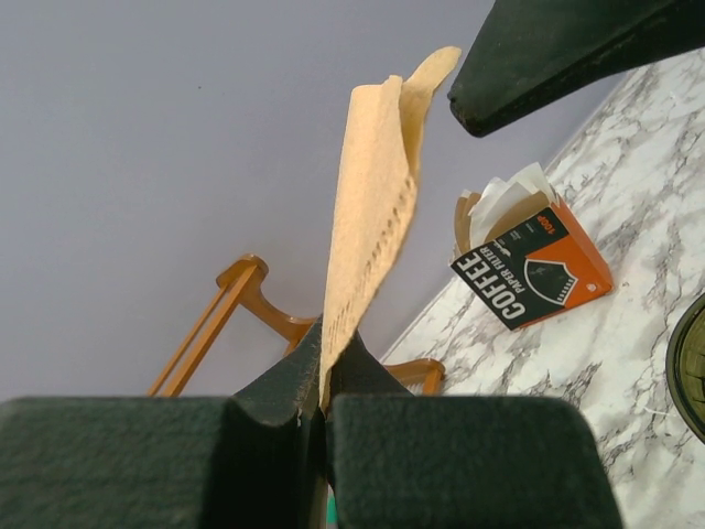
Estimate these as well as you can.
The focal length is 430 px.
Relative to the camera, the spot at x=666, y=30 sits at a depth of 81 millimetres.
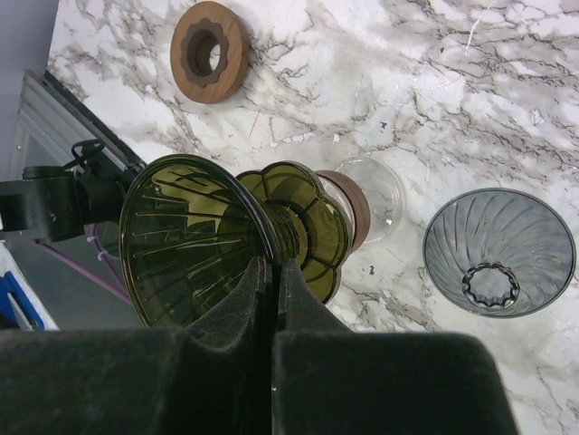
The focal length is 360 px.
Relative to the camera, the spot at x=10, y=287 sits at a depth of 727 millimetres.
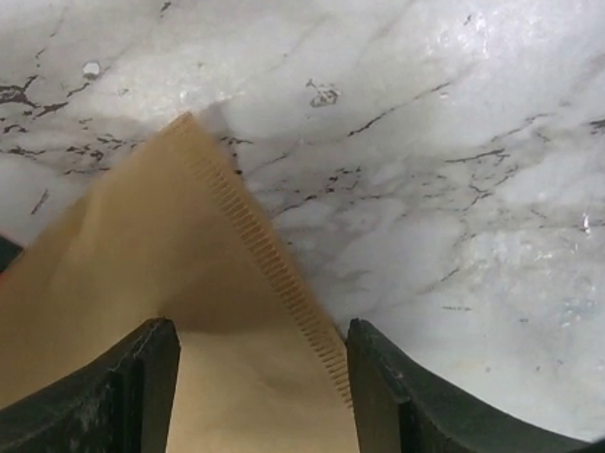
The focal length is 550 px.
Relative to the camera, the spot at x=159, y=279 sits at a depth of 143 millimetres.
